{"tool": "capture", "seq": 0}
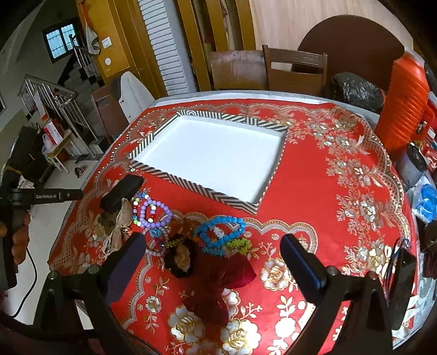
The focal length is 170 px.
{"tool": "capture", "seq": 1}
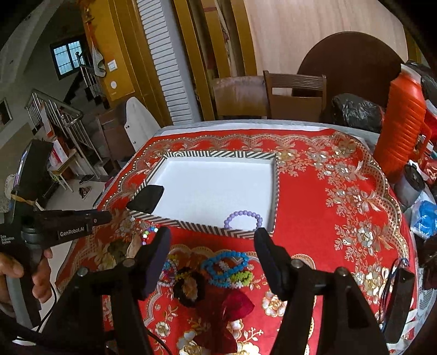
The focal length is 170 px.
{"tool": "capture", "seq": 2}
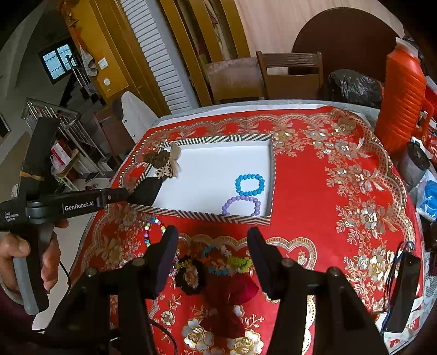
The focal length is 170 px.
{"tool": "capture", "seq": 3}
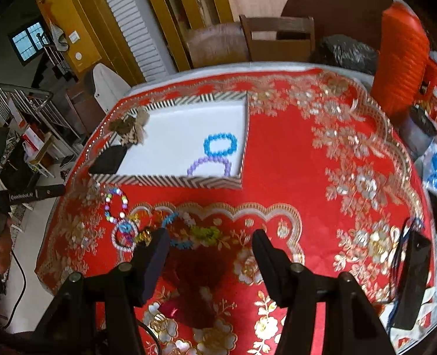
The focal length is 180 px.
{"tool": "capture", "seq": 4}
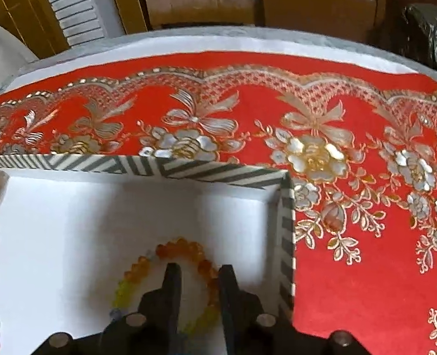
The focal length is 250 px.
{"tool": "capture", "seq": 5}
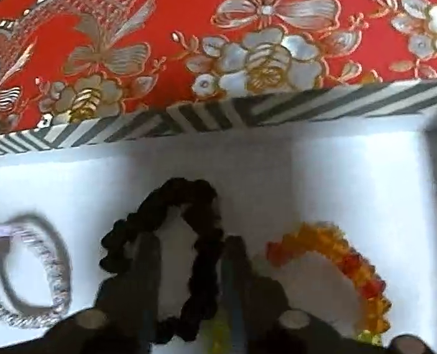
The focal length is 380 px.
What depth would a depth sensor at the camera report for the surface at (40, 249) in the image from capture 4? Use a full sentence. The range from the camera to the surface at (40, 249) in the image from capture 4 is 15.6 cm.
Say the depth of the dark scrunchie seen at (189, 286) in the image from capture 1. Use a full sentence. The camera is separated from the dark scrunchie seen at (189, 286) in the image from capture 1 by 24.9 cm.
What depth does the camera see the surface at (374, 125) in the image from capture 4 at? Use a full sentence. The range from the camera to the surface at (374, 125) in the image from capture 4 is 21.7 cm.
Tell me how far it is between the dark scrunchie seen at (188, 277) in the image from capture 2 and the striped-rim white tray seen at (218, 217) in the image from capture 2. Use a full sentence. A string stretched from the dark scrunchie seen at (188, 277) in the image from capture 2 to the striped-rim white tray seen at (218, 217) in the image from capture 2 would measure 12.2 cm.
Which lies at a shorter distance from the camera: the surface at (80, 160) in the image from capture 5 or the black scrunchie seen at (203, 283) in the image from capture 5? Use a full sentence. Depth-wise, of the surface at (80, 160) in the image from capture 5 and the black scrunchie seen at (203, 283) in the image from capture 5, the nearer is the black scrunchie seen at (203, 283) in the image from capture 5.
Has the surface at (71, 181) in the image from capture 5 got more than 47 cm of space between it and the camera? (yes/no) no
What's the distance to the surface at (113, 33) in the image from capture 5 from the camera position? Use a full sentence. From the lens, the surface at (113, 33) in the image from capture 5 is about 22.5 cm away.
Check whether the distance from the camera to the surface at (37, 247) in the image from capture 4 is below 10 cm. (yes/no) no
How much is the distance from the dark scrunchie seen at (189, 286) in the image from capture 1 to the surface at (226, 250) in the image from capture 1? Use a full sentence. The distance of the dark scrunchie seen at (189, 286) in the image from capture 1 from the surface at (226, 250) in the image from capture 1 is about 9.5 cm.
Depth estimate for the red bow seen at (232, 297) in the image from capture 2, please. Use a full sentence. The red bow seen at (232, 297) in the image from capture 2 is at a depth of 20.9 cm.
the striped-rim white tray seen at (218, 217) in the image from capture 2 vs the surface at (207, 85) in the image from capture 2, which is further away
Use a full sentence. Of the striped-rim white tray seen at (218, 217) in the image from capture 2 and the surface at (207, 85) in the image from capture 2, the more remote from the camera is the surface at (207, 85) in the image from capture 2.
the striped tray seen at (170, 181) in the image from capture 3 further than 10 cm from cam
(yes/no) yes
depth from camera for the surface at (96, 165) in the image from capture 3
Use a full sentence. Looking through the camera, the surface at (96, 165) in the image from capture 3 is about 31.5 cm away.
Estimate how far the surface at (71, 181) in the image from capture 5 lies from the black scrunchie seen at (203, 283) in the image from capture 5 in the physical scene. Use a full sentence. Between the black scrunchie seen at (203, 283) in the image from capture 5 and the surface at (71, 181) in the image from capture 5, the distance is 9.6 cm.
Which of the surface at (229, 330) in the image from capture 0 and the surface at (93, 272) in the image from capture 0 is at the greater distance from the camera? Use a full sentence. Measured from the camera, the farther of the surface at (229, 330) in the image from capture 0 and the surface at (93, 272) in the image from capture 0 is the surface at (229, 330) in the image from capture 0.
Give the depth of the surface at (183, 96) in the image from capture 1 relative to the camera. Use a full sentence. Looking through the camera, the surface at (183, 96) in the image from capture 1 is about 110.6 cm away.
